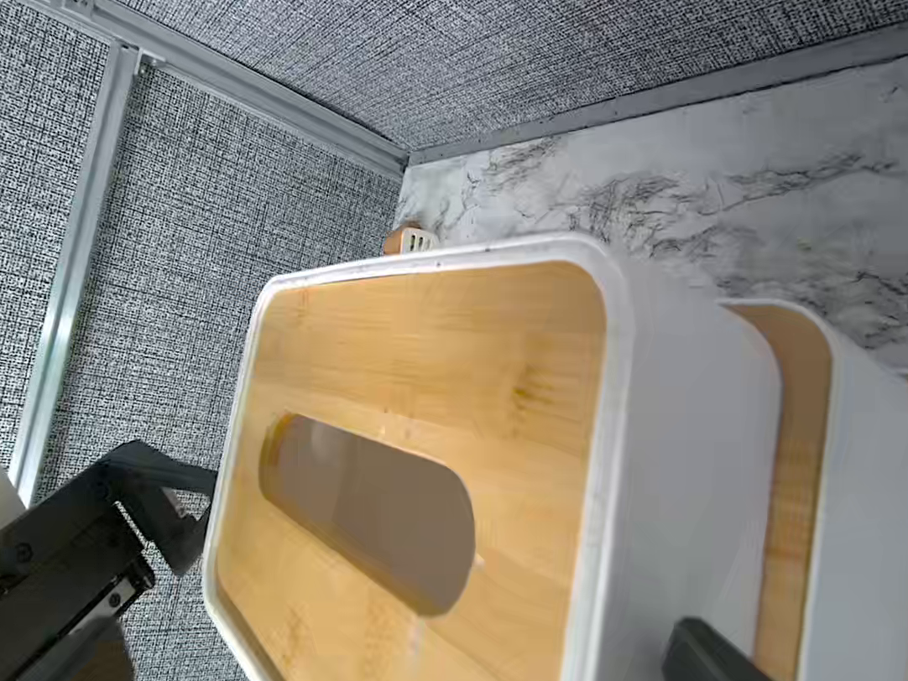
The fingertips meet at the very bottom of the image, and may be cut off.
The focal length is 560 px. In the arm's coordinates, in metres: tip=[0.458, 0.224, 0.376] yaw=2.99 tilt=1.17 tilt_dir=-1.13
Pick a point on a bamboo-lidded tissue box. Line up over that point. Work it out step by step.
Bamboo-lidded tissue box: at (494, 487)
Where the gripper would land: (488, 654)
Offset right in the image ≈ 0.004 m
Offset up in the image ≈ 0.029 m
Image right, in the arm's axes = (cos(yaw), sin(yaw)) = (cos(2.99), sin(2.99)) = (-0.989, 0.151)
Image up, in the arm's axes = (-sin(yaw), cos(yaw)) = (-0.151, -0.989)
Move = offset right × image right + offset up × image up = 0.004 × (-0.989, 0.151) + 0.029 × (-0.151, -0.989) = (-0.008, -0.028) m
Target = tip + move = (0.458, 0.224) + (-0.008, -0.028) = (0.450, 0.196) m
Length of the move = √((-0.008)² + (-0.028)²) = 0.029 m
Lined up already (within 0.02 m)? 0.029 ≥ 0.02, so no
